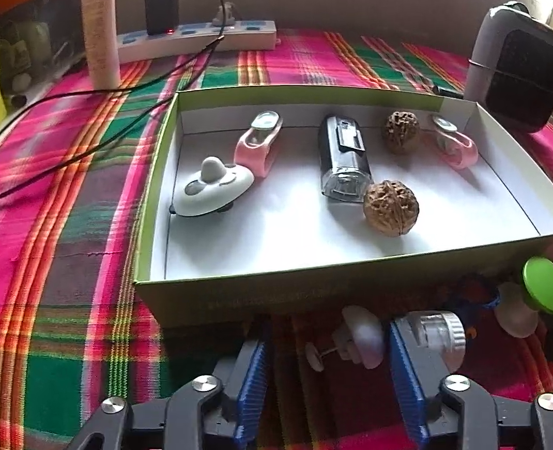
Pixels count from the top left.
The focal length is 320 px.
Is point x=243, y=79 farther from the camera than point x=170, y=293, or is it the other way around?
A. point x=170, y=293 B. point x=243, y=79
B. point x=243, y=79

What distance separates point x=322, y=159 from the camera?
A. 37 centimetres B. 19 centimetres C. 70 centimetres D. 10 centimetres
B. 19 centimetres

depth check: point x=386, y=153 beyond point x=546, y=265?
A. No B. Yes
B. Yes

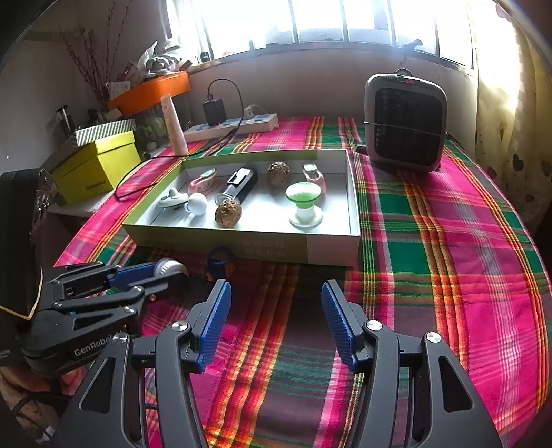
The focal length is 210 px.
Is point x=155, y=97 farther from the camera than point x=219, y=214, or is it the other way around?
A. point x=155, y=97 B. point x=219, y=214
A. point x=155, y=97

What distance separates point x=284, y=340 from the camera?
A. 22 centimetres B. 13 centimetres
B. 13 centimetres

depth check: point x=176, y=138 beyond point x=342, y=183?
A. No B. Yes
B. Yes

